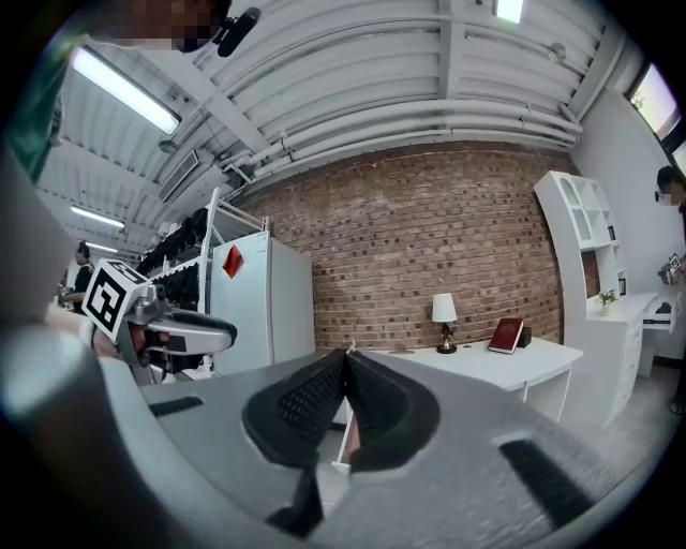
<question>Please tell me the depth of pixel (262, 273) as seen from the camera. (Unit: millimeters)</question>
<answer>It's 765mm away.</answer>
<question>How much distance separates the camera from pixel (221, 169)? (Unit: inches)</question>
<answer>54.1in or so.</answer>
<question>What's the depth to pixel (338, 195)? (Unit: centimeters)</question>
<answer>142.0cm.</answer>
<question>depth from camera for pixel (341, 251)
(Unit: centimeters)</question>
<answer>That's 132.5cm.</answer>
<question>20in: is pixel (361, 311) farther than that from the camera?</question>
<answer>Yep.</answer>
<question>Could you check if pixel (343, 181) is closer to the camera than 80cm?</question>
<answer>Nope.</answer>
